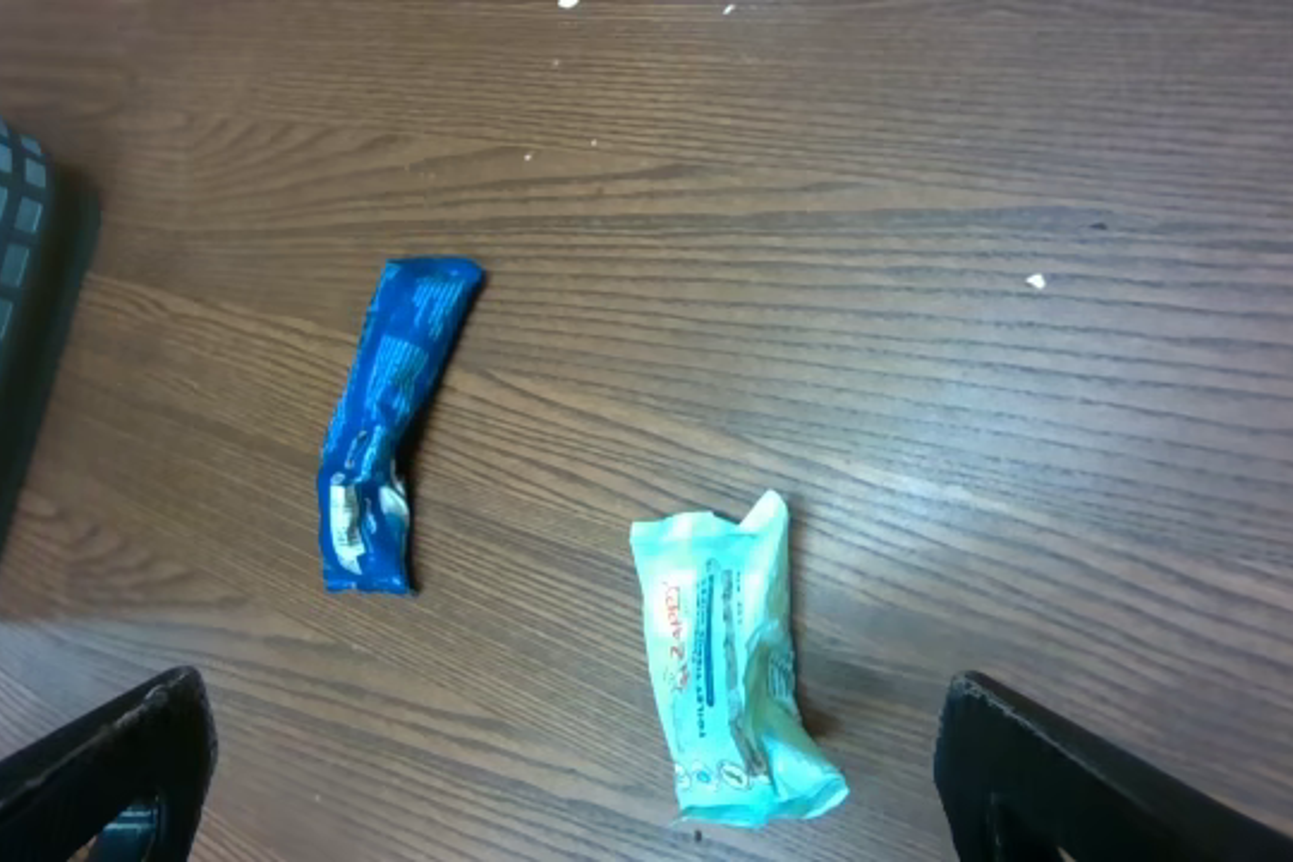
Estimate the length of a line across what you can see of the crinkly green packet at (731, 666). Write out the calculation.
Real size: about 5.9 cm
Edges: (652, 684), (790, 654)
Apparent size = sqrt((790 - 652)^2 + (684 - 654)^2) = 141 px
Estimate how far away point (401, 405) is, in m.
0.389
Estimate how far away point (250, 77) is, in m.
0.510
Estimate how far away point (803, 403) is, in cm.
33.8
